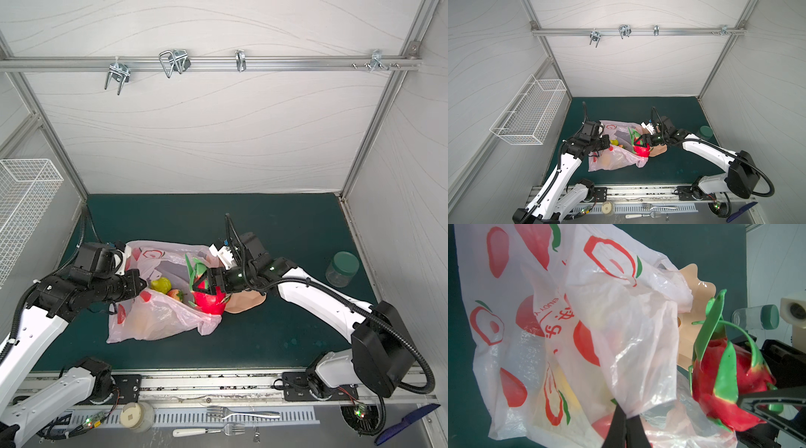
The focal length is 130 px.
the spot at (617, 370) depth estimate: 8.9 cm.
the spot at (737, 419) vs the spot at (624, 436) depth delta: 9.4 cm.
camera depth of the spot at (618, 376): 8.8 cm.
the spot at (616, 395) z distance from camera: 8.4 cm.
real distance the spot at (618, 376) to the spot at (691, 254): 47.3 cm.
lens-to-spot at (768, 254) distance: 56.6 cm.
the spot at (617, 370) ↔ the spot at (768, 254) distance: 89.3 cm.
